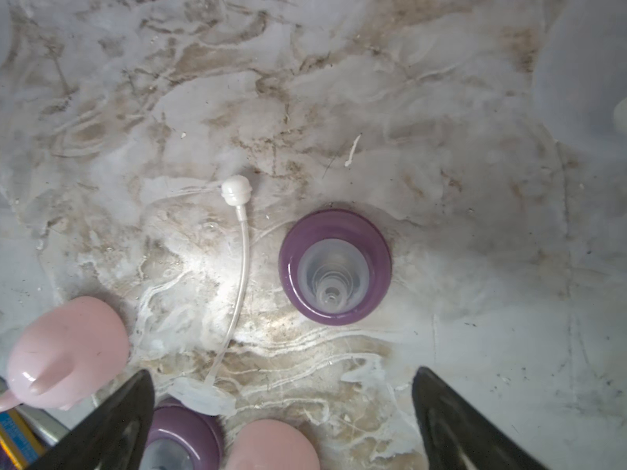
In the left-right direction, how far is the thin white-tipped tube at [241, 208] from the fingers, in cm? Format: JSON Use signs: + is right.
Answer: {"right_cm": -3}
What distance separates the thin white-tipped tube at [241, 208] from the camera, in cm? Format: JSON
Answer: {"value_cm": 17}
